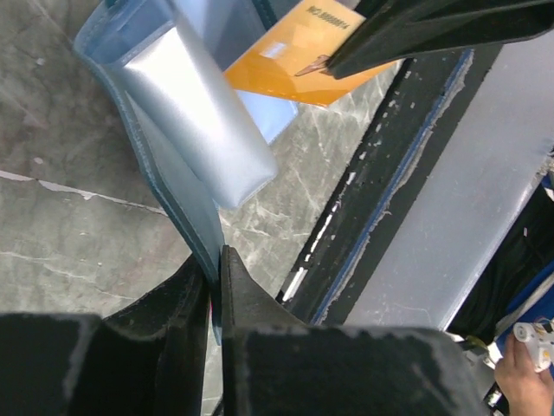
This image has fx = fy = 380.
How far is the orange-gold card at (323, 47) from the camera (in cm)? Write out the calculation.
True span ≈ 4.9 cm
Opposite edges: (256, 92), (360, 23)
Span in pixels = √((360 - 256)² + (92 - 23)²) = 125 px
Distance from the camera = focal length × true span / span in pixels = 380 × 4.9 / 125 = 14.9 cm
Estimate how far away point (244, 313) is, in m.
0.081
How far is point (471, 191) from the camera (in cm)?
44.8
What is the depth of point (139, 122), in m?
0.117
